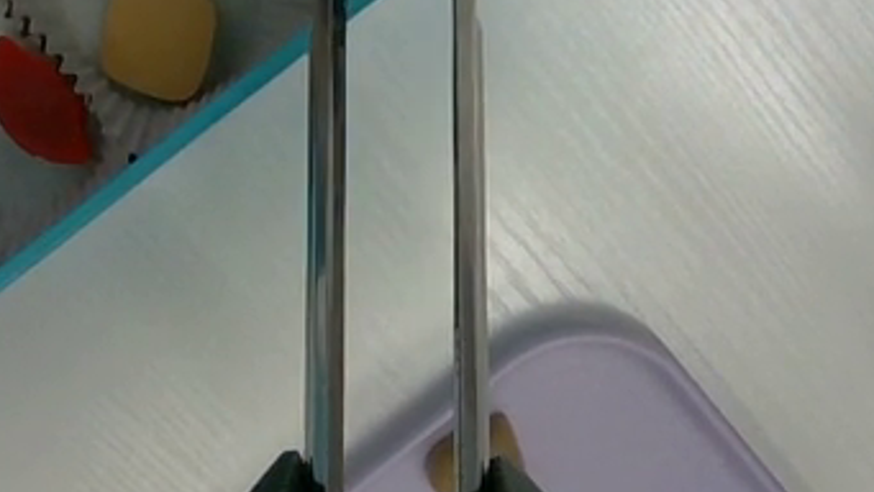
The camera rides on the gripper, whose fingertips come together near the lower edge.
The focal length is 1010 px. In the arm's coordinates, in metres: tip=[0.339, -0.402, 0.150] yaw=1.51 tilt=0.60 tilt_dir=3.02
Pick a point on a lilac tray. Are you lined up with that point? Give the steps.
Lilac tray: at (629, 444)
Where the gripper would land if lowered vertically: (378, 290)
Gap right in the picture: about 0.072 m
Gap up in the picture: about -0.046 m
Picture right, in the arm's axes = (cos(yaw), sin(yaw)) = (cos(1.51), sin(1.51)) = (0.061, 0.998)
Picture up, in the arm's axes = (-sin(yaw), cos(yaw)) = (-0.998, 0.061)
Move = gap right * picture right + gap up * picture up = 0.072 * (0.061, 0.998) + (-0.046) * (-0.998, 0.061) = (0.050, 0.069) m
New position = tip + move = (0.339, -0.402) + (0.050, 0.069) = (0.389, -0.333) m
Length of the move = sqrt(0.050^2 + 0.069^2) = 0.085 m
Lined up (within 0.02 m)? 0.085 >= 0.02, so no
